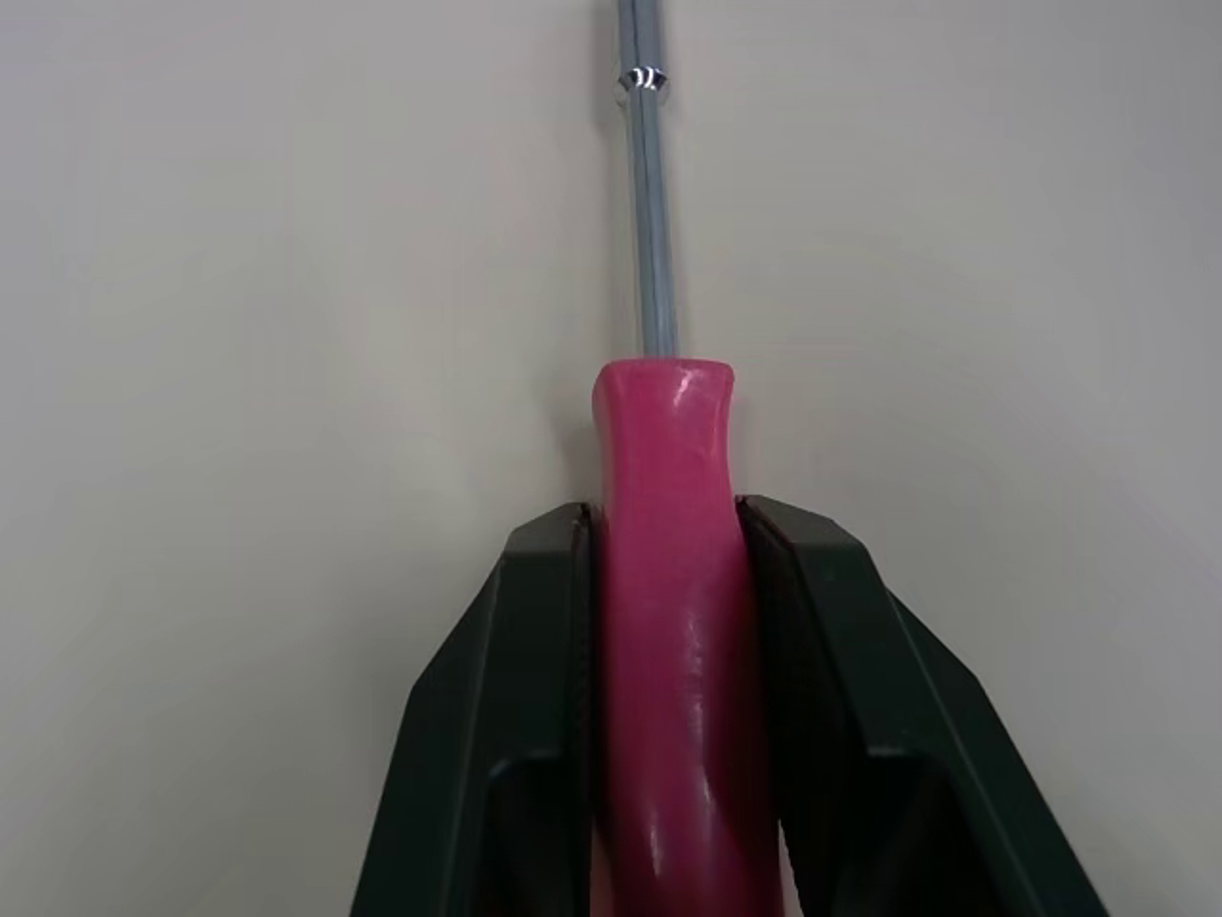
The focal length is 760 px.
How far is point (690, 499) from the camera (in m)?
0.085
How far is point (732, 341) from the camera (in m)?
0.112
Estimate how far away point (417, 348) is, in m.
0.114
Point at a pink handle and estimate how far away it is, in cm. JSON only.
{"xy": [690, 830], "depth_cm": 6.9}
